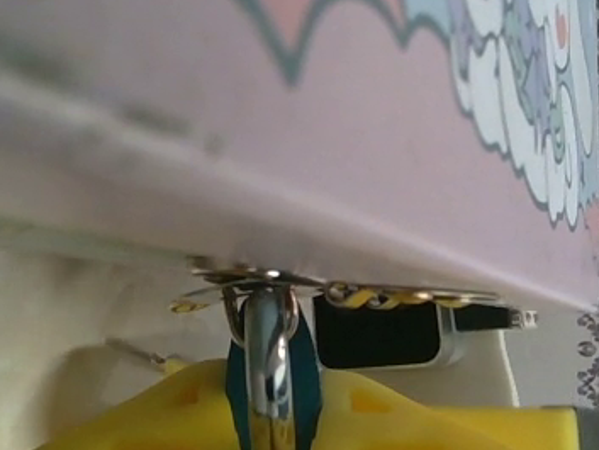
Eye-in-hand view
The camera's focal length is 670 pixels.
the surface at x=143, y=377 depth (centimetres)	18.5
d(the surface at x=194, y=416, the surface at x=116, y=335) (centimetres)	9.9
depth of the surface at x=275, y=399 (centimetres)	7.4
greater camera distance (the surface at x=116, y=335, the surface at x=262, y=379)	surface at x=116, y=335
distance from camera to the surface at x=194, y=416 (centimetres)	7.8
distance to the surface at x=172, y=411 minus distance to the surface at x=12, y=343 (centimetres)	-5.3
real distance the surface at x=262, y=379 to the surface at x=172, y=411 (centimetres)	1.2
